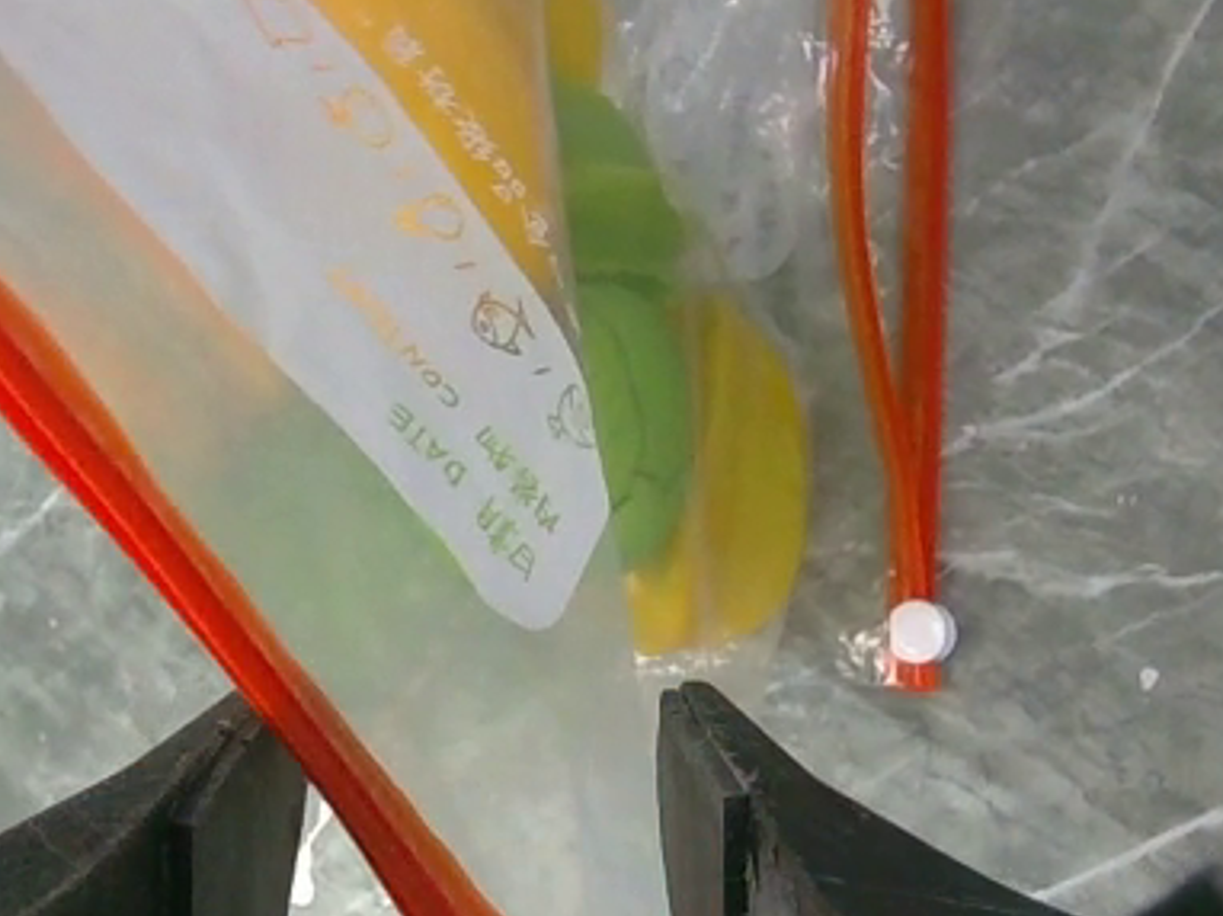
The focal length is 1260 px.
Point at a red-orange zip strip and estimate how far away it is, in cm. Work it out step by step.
Pixel: (907, 389)
Edge pixels: (830, 196), (946, 196)
Size in pixels = 946 - 830 = 116 px
Actual size: about 3.1 cm
Depth = focal length * actual size / size in pixels = 1260 * 3.1 / 116 = 33.7 cm
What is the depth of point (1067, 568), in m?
0.308
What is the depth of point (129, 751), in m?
0.463
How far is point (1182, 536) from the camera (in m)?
0.296
